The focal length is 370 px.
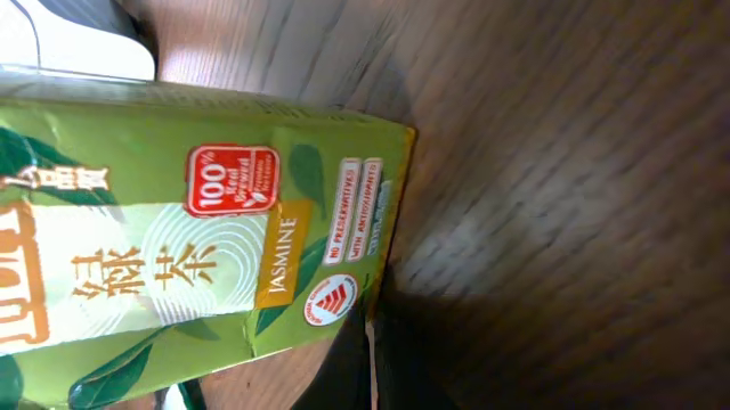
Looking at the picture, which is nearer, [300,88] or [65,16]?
[300,88]

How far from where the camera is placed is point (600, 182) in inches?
2.37

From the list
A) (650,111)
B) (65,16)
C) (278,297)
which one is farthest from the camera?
(65,16)

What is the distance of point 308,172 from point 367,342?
41 millimetres

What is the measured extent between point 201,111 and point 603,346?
7.7 cm

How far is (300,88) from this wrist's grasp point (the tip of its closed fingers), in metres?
0.085

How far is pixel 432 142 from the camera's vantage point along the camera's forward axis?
86 millimetres

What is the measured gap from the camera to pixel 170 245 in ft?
0.205

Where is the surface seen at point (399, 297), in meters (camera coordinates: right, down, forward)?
(0.010, 0.025, 0.097)

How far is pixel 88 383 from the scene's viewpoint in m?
0.060

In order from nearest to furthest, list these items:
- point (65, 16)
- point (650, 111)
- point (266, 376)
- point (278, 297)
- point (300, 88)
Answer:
point (650, 111), point (278, 297), point (300, 88), point (266, 376), point (65, 16)

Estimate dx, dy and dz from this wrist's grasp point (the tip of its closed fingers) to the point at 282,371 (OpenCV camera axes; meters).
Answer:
(-0.032, 0.035, 0.057)

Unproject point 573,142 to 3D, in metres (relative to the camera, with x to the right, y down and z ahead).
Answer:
(0.036, -0.010, 0.063)

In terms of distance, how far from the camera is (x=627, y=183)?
57mm

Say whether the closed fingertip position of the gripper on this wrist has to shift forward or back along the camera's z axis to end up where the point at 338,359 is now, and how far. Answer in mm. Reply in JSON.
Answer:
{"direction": "back", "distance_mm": 28}

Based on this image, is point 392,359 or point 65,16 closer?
point 392,359

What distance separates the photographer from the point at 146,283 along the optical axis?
62 millimetres

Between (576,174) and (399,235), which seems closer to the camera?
(576,174)

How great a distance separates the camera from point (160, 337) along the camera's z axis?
0.067 metres

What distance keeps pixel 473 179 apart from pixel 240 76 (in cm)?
13.0

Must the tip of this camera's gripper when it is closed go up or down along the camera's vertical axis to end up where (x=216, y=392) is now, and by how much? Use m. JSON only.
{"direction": "down", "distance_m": 0.078}

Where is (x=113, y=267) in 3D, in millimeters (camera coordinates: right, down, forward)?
(-40, 10, 59)

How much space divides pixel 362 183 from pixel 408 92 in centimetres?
2.7

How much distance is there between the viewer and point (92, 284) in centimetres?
5.8

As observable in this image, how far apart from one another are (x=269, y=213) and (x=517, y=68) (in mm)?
55

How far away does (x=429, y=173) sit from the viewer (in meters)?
0.087
